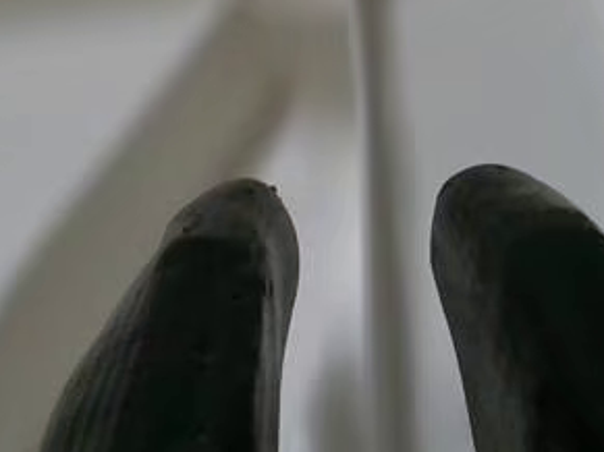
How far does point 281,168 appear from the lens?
173mm

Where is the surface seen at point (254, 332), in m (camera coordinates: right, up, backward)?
(-0.004, -0.008, -0.067)

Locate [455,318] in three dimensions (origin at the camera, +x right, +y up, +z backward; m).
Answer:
(0.016, -0.010, -0.092)

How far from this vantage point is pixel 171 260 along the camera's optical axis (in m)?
0.074

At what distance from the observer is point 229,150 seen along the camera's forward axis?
0.577 feet

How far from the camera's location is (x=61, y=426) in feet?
0.209

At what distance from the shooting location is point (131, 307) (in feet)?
0.230

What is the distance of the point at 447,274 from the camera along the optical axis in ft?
0.314

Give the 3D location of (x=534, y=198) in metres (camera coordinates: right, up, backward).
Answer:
(0.024, 0.003, -0.087)

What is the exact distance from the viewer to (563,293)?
0.073 metres

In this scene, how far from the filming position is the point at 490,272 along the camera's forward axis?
8.2 centimetres

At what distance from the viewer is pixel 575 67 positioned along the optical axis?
7.00 inches

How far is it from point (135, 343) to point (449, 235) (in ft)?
0.137
